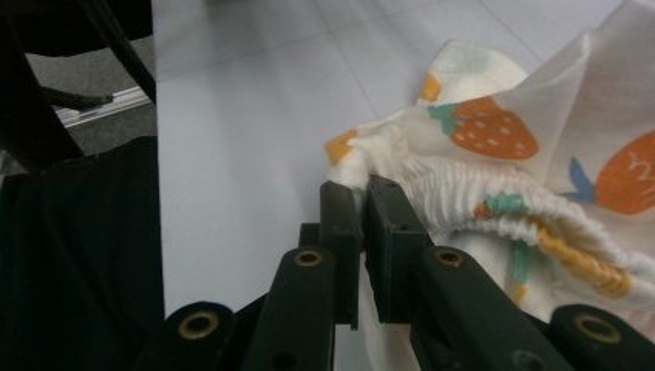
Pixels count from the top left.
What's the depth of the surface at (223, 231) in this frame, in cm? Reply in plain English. Seen from the camera, the surface at (223, 231) lies at a depth of 14.1cm.
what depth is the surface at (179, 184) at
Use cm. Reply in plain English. The camera is separated from the surface at (179, 184) by 15.5cm.
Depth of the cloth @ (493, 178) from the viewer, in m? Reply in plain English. Along the camera's viewing axis, the cloth @ (493, 178) is 0.088m out.
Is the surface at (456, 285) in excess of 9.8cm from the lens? no
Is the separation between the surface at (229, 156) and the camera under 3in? no
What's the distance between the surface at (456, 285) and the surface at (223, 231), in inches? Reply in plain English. From the surface at (456, 285) to the surface at (223, 231) it is 4.1in.
